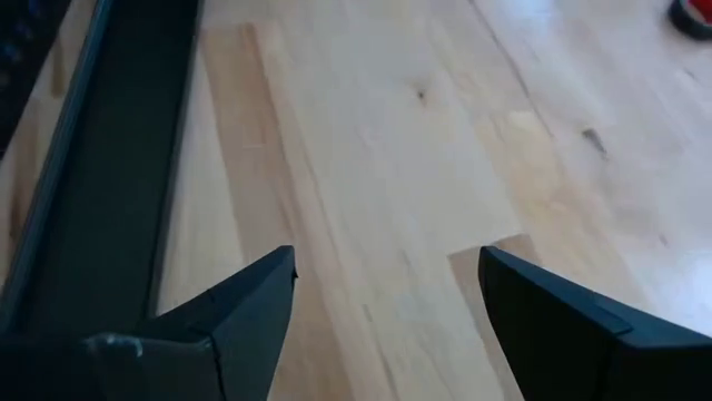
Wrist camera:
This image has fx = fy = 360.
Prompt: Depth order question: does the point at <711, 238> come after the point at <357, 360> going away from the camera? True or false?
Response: true

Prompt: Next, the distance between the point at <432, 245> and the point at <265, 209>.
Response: 7.8 cm

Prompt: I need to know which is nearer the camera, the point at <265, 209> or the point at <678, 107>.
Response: the point at <265, 209>

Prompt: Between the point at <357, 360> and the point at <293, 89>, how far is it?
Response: 13.7 cm

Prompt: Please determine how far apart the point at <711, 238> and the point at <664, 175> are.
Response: 3.9 cm

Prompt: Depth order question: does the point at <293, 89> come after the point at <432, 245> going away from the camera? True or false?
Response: true

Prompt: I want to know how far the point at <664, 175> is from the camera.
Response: 20.4 cm

